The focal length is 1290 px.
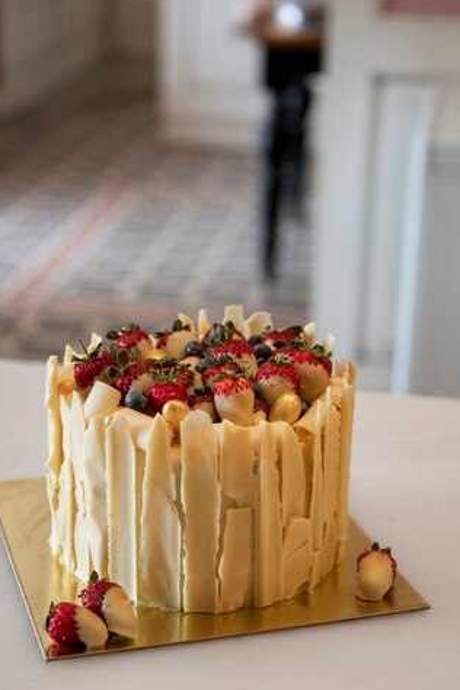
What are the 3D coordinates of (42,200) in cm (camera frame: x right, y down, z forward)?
(-84, -65, 575)

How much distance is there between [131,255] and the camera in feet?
16.4

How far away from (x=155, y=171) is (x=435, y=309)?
394 centimetres

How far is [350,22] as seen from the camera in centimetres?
327

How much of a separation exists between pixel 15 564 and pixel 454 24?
2428 millimetres

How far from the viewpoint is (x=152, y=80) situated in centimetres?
867

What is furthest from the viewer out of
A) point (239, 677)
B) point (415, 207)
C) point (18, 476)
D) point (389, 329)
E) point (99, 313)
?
point (99, 313)

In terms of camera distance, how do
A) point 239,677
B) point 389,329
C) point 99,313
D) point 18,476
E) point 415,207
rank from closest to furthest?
point 239,677, point 18,476, point 415,207, point 389,329, point 99,313

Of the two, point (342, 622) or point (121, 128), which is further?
point (121, 128)

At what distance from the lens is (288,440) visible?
1119mm

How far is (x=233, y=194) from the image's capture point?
602 cm

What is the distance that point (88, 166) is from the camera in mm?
6366

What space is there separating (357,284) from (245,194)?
2606 millimetres

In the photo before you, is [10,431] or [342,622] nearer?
[342,622]

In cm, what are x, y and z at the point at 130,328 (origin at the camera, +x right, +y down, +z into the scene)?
(-10, -2, 133)

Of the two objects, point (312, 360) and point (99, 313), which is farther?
point (99, 313)

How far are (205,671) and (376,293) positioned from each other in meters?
2.50

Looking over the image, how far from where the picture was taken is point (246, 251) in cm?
513

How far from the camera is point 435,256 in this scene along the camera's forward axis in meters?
2.59

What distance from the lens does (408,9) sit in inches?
130

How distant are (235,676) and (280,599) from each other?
13 cm

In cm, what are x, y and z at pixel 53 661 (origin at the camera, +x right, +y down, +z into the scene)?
(-15, 26, 106)

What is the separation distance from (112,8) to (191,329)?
849 cm
